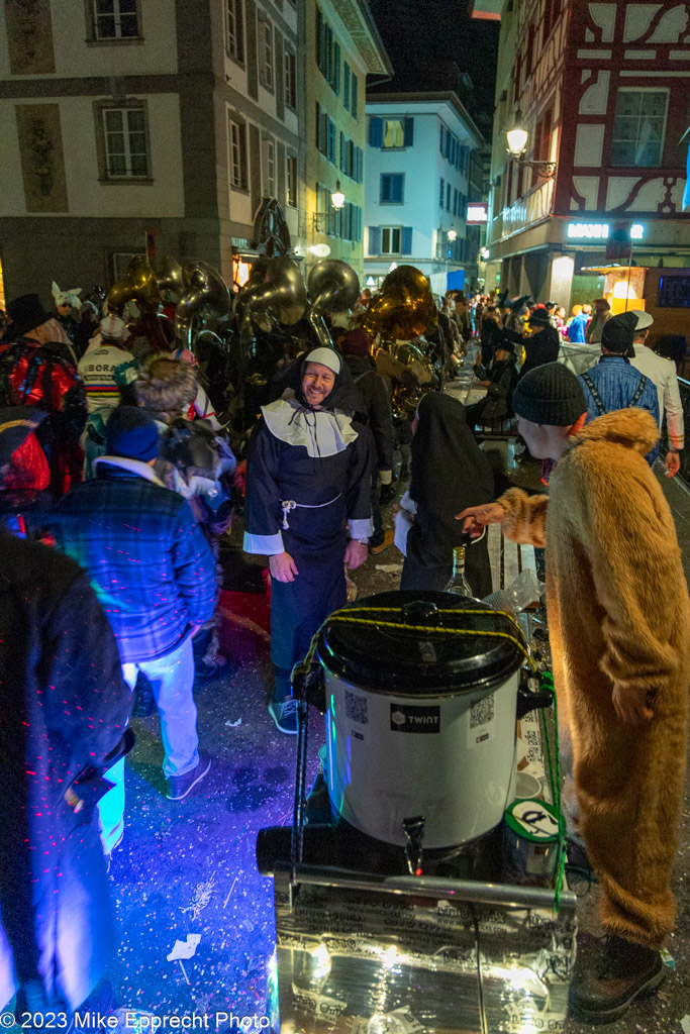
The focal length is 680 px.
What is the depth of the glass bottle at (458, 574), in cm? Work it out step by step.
Endpoints: (455, 546), (463, 596)
True size ≈ 22.9 cm
Apparent size = √((463 − 455)² + (596 − 546)²) = 51 px
Distance from the camera = focal length × true size ÷ apparent size = 680 × 22.9 ÷ 51 = 305.3 cm
